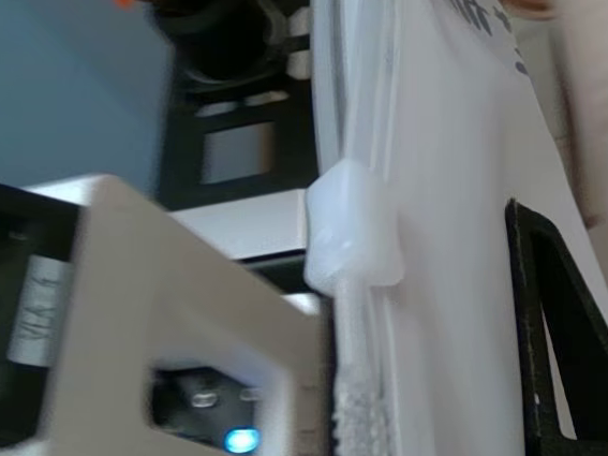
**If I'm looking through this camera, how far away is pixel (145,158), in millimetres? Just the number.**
1203

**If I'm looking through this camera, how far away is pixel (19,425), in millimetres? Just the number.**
249

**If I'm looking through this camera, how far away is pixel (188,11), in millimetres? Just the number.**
567

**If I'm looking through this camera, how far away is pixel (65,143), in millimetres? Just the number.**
1160

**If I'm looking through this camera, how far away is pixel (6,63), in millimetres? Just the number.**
1008

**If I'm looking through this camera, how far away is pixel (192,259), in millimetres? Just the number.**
357

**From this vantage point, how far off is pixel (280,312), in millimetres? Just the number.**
446

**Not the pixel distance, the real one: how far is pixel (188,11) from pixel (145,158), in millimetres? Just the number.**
659

